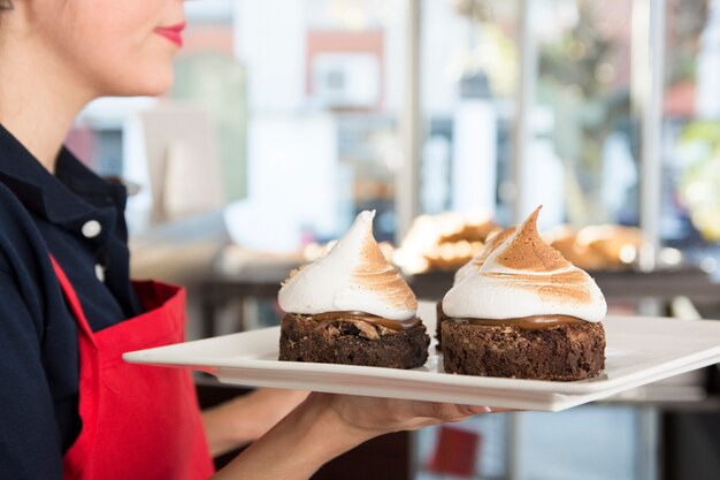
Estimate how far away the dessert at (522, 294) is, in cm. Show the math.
Edges: (539, 205), (540, 380)
True span ≈ 8.1 cm
Apparent span = √((540 - 539)² + (380 - 205)²) = 175 px
Focal length ≈ 1470 px
Depth = focal length × true span / apparent span = 1470 × 8.1 / 175 = 68.0 cm
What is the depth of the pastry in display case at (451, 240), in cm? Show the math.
Edges: (399, 243), (495, 229)
True span ≈ 25.2 cm
Apparent span = √((495 - 399)² + (243 - 229)²) = 97 px
Depth = focal length × true span / apparent span = 1470 × 25.2 / 97 = 381.9 cm
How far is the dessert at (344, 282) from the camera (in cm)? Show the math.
Edges: (364, 210), (363, 366)
True span ≈ 7.6 cm
Apparent span = √((364 - 363)² + (366 - 210)²) = 156 px
Depth = focal length × true span / apparent span = 1470 × 7.6 / 156 = 71.6 cm
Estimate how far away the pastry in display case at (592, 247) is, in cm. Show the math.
Edges: (542, 238), (643, 236)
True span ≈ 27.6 cm
Apparent span = √((643 - 542)² + (238 - 236)²) = 101 px
Depth = focal length × true span / apparent span = 1470 × 27.6 / 101 = 401.7 cm
